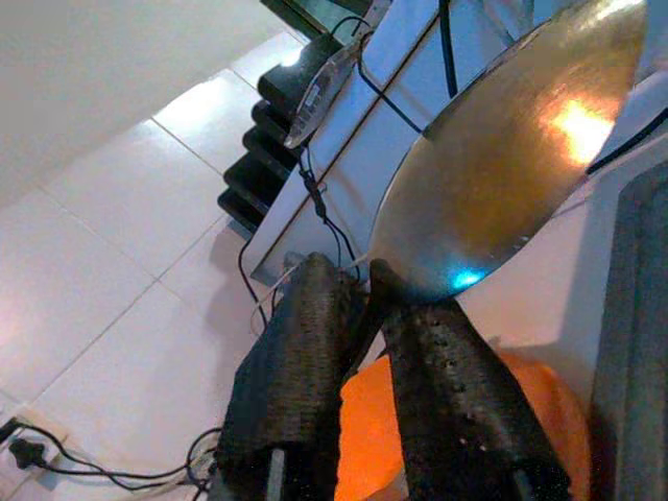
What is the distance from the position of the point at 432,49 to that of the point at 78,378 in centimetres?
71.6

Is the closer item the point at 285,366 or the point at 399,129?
the point at 285,366

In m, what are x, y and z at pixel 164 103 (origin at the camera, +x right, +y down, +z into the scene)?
(-0.386, -0.325, 0.951)

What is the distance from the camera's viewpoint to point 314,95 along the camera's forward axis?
42.1 centimetres

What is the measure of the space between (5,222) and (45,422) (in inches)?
14.19

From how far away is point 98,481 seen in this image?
0.64 m

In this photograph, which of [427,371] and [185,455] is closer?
[427,371]

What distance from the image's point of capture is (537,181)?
78 mm

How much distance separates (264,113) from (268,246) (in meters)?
0.24

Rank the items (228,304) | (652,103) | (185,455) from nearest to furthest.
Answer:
(652,103) < (185,455) < (228,304)

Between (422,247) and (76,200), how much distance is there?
35.12 inches

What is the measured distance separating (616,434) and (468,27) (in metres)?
0.31

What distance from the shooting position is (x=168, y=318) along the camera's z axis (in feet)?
2.54

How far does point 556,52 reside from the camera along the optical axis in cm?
7.0

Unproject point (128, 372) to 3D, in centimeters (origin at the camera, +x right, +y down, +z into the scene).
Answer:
(-35.2, 21.7, 71.7)

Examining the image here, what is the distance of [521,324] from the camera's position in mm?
320

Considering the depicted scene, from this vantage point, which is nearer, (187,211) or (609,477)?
(609,477)

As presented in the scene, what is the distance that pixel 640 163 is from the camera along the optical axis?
12.72 inches

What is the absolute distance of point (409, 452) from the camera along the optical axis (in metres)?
0.07

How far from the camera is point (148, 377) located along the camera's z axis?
0.72 meters

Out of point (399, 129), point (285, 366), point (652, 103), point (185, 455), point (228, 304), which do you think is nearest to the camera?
point (285, 366)

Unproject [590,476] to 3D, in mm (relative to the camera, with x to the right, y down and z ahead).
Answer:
(115, 104, 187)

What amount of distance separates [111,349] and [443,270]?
779mm
